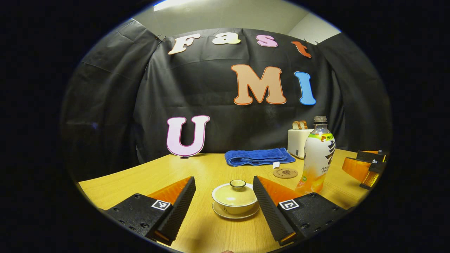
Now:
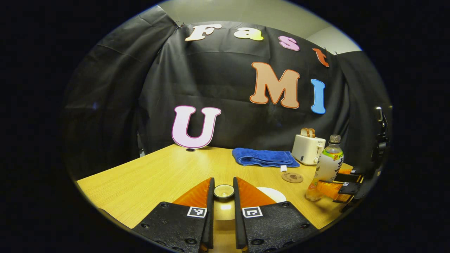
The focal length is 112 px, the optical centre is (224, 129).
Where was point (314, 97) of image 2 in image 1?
[301, 90]
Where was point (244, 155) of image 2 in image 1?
[234, 156]
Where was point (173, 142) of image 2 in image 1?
[168, 152]
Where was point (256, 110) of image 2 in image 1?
[243, 112]
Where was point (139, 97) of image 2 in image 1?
[133, 112]
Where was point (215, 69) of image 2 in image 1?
[198, 78]
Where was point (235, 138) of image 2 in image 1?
[228, 143]
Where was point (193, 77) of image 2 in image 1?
[179, 88]
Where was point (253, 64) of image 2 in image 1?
[232, 67]
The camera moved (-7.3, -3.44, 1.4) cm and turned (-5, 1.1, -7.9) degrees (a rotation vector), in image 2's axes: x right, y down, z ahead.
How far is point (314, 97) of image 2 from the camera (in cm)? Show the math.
In image 1: (301, 90)
Lens distortion: too large to triangulate
Depth ≈ 60.1 cm
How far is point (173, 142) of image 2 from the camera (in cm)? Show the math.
In image 1: (168, 152)
Lens distortion: too large to triangulate
Depth ≈ 72.6 cm
